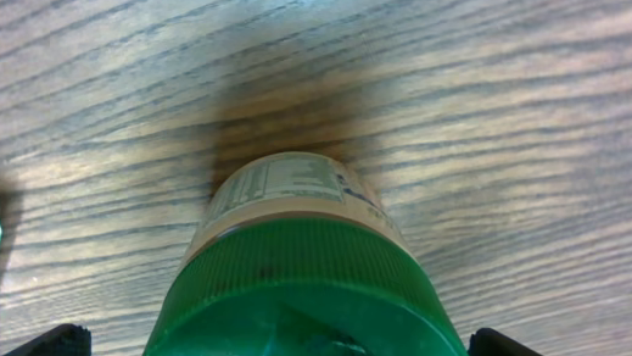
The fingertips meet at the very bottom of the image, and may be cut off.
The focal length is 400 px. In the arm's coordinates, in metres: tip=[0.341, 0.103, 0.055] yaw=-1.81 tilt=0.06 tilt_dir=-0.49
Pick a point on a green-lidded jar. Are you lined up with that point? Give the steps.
Green-lidded jar: at (303, 335)
Spot straight below the gripper: (278, 235)
Gap right in the image: about 0.004 m
Gap up in the image: about 0.021 m, ignoring height (the point only appears below the landing spot because of the viewpoint)
Image right, in the arm's axes = (cos(yaw), sin(yaw)) = (cos(-1.81), sin(-1.81)) = (-0.237, -0.972)
Image up, in the arm's axes = (-sin(yaw), cos(yaw)) = (0.972, -0.237)
Move = gap right * image right + gap up * image up = 0.004 * (-0.237, -0.972) + 0.021 * (0.972, -0.237) = (0.019, -0.009) m
Target = tip + move = (0.341, 0.103) + (0.019, -0.009) = (0.360, 0.094) m
Distance to move = sqrt(0.019^2 + (-0.009)^2) = 0.021 m
Lined up (within 0.02 m)? 0.021 >= 0.02, so no
